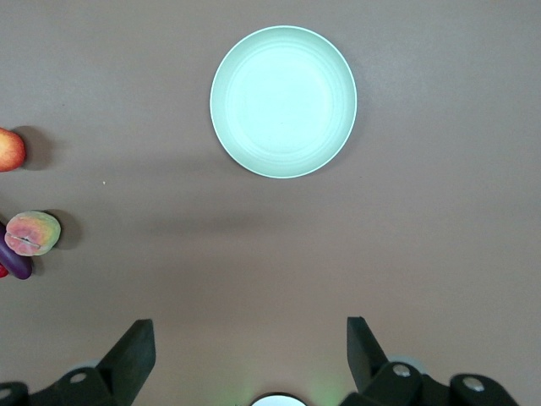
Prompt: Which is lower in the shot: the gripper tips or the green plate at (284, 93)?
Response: The gripper tips are lower in the shot.

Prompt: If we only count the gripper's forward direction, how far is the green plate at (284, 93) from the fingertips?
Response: The forward offset of the green plate at (284, 93) from the gripper's fingertips along the approach axis is 14.8 in.

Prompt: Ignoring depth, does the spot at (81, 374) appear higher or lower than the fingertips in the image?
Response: In the image, the spot at (81, 374) appears lower than the fingertips.

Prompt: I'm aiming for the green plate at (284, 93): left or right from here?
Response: Relative to the end effector, the green plate at (284, 93) falls on the right.

